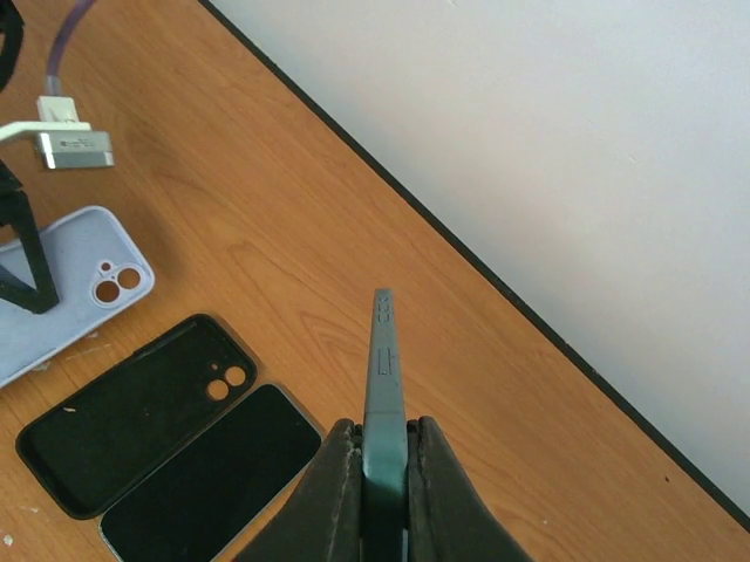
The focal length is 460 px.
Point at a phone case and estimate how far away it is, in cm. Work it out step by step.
Location: (108, 436)
Opposite edges: (107, 371), (171, 454)
Size in pixels = √((171 - 107)² + (454 - 371)²) = 105 px
Physical size ≈ 7.8 cm
Distance from the camera = focal length · physical size / size in pixels = 460 · 7.8 / 105 = 34.2 cm
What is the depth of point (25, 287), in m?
0.299
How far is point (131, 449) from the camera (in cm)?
31.4
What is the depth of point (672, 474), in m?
0.476
